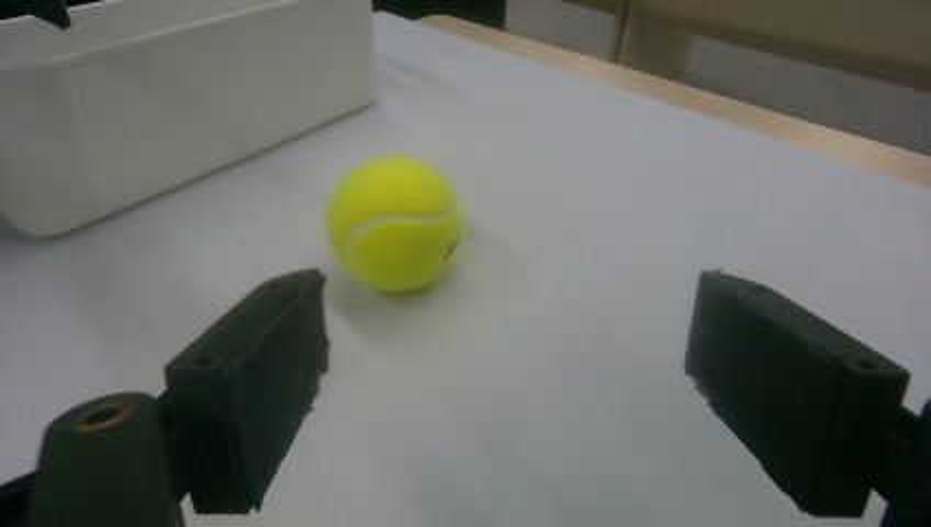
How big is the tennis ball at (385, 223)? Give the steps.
Actual size ≈ 6.4 cm
Edge pixels: (326, 223), (460, 223)
Size in the image = 460 − 326 = 134 px
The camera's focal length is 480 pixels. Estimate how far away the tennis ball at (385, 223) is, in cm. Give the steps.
Distance from the camera = focal length × actual size / size in the image = 480 × 6.4 / 134 = 22.9 cm
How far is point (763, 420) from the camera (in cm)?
7.9
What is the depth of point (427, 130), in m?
0.379
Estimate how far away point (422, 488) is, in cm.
18.1
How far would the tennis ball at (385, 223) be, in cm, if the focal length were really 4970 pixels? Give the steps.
Distance from the camera = focal length × actual size / size in the image = 4970 × 6.4 / 134 = 237.4 cm
